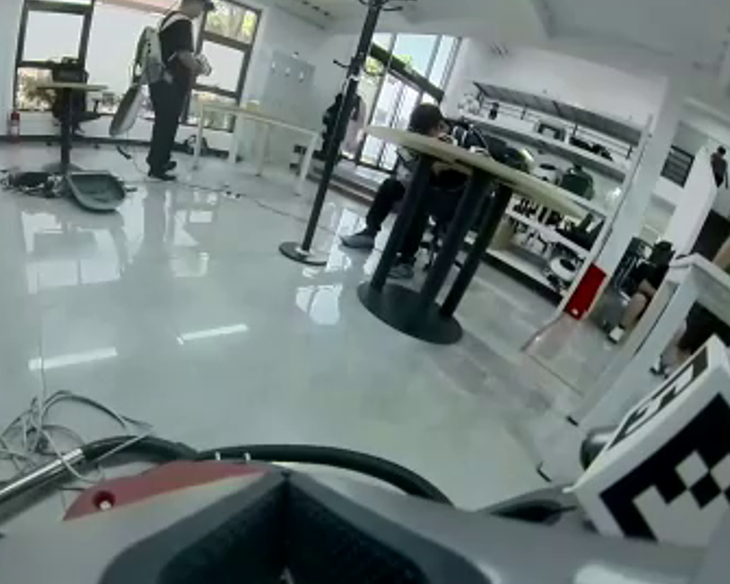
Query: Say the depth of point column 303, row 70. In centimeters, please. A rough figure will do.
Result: I'd estimate 472 centimeters.
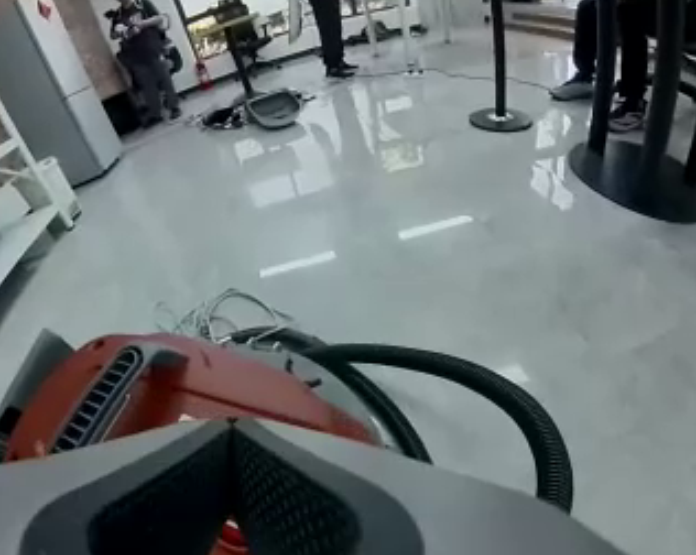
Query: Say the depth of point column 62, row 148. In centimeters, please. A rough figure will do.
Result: I'd estimate 168 centimeters.
